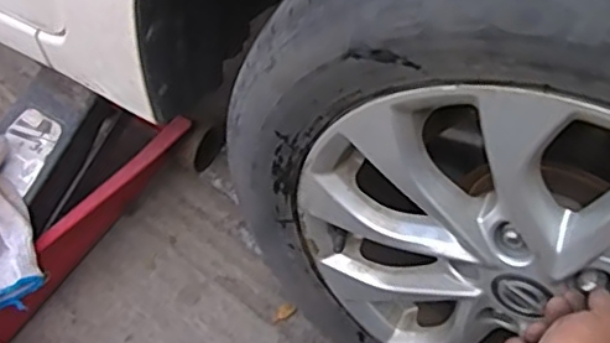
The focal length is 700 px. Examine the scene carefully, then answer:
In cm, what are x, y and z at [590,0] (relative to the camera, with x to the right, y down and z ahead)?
(16.1, -9.6, 40.0)

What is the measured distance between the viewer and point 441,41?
0.458 meters

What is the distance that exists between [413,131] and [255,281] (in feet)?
1.585

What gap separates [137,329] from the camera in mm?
916

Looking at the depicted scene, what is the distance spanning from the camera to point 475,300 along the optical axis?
64.3cm

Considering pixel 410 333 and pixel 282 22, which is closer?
pixel 282 22

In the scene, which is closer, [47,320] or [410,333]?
[410,333]

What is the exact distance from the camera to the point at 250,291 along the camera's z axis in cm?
96.3

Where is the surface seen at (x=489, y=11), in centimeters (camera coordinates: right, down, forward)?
(11.2, -9.7, 43.0)

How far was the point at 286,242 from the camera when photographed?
0.726 metres

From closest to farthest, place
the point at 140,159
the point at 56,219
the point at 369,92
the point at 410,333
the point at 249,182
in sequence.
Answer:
1. the point at 369,92
2. the point at 249,182
3. the point at 410,333
4. the point at 56,219
5. the point at 140,159

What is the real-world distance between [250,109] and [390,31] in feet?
0.598

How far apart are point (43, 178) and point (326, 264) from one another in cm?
37.0

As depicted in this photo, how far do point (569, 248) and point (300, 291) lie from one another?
0.325 metres

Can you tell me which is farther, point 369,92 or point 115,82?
point 115,82

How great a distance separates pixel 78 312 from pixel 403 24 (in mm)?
658

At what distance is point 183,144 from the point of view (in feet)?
3.402

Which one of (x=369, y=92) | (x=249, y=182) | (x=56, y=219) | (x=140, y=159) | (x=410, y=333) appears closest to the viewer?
(x=369, y=92)

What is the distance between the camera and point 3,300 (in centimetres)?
76.8

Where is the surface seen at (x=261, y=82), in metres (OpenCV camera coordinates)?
(-0.037, -0.075, 0.587)

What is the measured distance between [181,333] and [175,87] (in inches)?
14.68

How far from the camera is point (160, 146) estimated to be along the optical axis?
3.230 ft

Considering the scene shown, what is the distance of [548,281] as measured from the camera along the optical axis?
1.877ft
